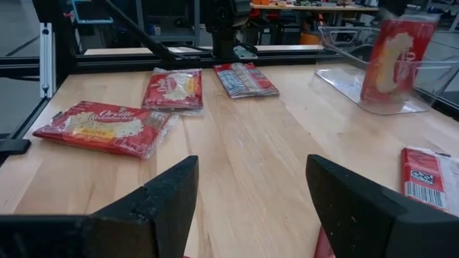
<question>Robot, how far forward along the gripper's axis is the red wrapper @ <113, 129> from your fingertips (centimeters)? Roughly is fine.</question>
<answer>Around 22 centimeters.</answer>
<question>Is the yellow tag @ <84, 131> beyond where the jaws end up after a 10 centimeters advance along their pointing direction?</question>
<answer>Yep.</answer>
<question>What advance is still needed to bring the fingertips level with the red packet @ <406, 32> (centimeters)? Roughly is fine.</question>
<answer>Around 33 centimeters.</answer>
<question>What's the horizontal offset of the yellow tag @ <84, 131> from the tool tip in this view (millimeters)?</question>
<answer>Left by 208 millimeters.</answer>
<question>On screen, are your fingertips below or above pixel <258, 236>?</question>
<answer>Above.</answer>
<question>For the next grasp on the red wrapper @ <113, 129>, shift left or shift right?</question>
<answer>Left.</answer>
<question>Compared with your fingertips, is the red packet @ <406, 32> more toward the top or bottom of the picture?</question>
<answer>Top.</answer>
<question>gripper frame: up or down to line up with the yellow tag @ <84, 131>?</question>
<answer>Down.</answer>
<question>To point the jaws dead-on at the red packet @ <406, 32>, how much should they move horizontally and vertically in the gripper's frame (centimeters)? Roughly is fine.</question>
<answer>Right by 28 centimeters, up by 5 centimeters.</answer>
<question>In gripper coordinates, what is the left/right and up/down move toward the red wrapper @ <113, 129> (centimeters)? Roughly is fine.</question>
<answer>Left by 17 centimeters, down by 7 centimeters.</answer>
